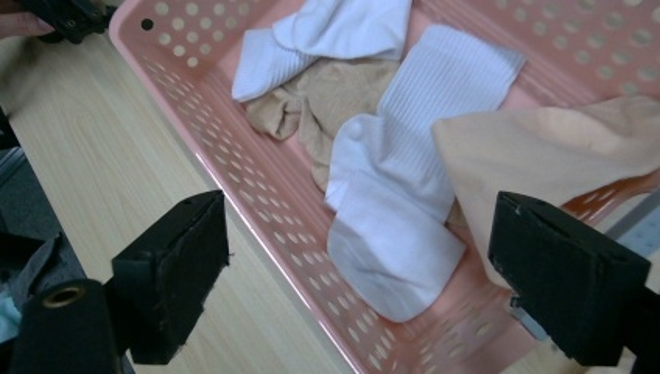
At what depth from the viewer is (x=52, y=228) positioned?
34.3 cm

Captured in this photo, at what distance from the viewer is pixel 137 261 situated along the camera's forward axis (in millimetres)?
62

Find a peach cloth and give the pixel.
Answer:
(545,147)

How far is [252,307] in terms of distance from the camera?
0.815ft

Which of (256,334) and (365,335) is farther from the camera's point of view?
(256,334)

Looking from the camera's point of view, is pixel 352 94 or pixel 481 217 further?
pixel 352 94

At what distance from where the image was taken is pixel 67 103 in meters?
0.342

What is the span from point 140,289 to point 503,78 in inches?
9.21

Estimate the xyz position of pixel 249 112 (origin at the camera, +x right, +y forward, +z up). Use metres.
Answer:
(-0.062, 0.266, 0.059)

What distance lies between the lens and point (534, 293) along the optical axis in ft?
0.253

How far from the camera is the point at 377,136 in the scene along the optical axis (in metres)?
0.204

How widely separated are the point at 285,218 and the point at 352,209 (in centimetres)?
4.5

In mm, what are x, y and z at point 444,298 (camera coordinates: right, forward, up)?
(73, 211, -69)

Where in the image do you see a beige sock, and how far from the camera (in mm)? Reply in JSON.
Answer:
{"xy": [327, 106], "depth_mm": 234}

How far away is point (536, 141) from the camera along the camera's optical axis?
17.4 centimetres

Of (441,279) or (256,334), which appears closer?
(441,279)

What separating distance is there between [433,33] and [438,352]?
0.200 meters

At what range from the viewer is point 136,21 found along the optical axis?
0.229 m

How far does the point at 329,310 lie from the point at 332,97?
0.144 metres
